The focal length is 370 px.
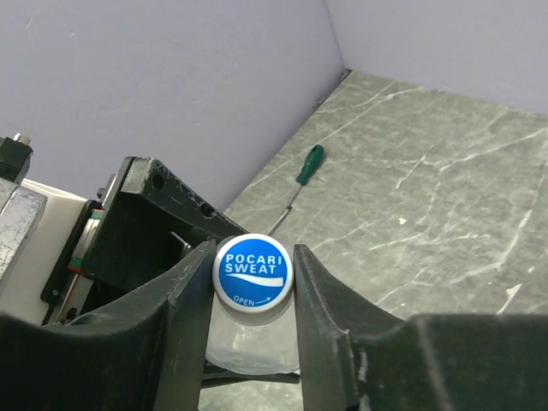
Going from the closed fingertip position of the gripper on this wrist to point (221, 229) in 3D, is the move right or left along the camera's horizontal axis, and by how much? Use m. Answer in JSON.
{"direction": "left", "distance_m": 0.021}

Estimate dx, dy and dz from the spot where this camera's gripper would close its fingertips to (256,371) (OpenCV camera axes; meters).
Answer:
(0.000, 0.059, 0.024)

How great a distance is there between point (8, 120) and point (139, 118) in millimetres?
183

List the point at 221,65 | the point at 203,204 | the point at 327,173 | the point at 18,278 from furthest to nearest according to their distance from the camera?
the point at 327,173, the point at 221,65, the point at 203,204, the point at 18,278

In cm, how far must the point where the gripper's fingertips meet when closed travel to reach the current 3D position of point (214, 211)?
6.3

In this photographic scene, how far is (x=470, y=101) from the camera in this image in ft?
2.177

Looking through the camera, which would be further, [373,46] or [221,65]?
[373,46]

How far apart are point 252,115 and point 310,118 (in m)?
0.141

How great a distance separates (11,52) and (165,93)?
8.72 inches

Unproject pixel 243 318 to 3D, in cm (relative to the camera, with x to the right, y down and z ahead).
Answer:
(-1.1, 4.0, 13.2)

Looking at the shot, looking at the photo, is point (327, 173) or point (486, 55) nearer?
point (486, 55)

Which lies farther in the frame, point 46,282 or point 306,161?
point 306,161

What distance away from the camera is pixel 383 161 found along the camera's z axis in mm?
676

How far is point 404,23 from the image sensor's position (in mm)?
656

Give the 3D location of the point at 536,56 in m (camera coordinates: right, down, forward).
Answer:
(0.378, -0.214, 0.535)

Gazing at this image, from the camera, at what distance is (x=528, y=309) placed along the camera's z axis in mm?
460

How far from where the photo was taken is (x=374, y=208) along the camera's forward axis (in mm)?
631

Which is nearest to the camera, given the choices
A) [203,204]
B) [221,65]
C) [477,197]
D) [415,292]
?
[203,204]

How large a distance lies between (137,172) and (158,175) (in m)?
0.011

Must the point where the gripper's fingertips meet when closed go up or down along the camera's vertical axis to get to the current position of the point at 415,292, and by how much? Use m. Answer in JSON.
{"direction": "down", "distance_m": 0.105}

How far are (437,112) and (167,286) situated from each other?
0.698 meters

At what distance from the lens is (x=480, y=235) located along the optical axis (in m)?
0.532

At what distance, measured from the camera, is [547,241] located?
1.611 feet

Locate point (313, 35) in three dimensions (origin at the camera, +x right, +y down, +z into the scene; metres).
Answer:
(0.084, -0.358, 0.781)

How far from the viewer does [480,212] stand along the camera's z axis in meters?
0.550

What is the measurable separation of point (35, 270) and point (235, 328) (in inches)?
3.46

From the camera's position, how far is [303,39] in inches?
30.21
